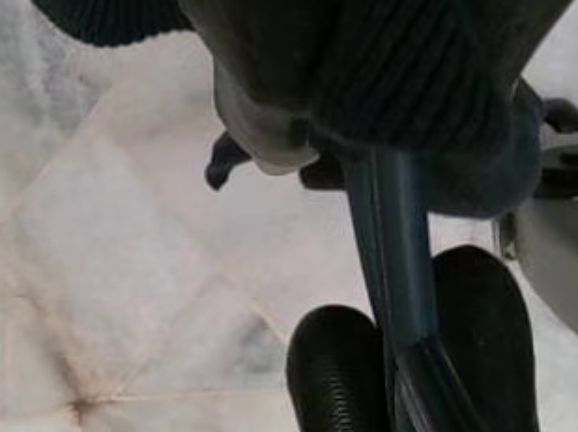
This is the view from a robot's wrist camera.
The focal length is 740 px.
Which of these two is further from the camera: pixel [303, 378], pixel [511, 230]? pixel [511, 230]
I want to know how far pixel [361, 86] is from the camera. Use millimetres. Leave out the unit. 67
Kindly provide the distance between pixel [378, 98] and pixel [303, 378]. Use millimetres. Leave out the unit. 61
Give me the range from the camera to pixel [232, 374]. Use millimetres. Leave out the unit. 890
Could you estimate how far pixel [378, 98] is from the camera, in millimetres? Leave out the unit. 66
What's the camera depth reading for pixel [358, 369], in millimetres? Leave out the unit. 114
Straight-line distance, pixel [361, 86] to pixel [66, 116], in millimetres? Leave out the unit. 788
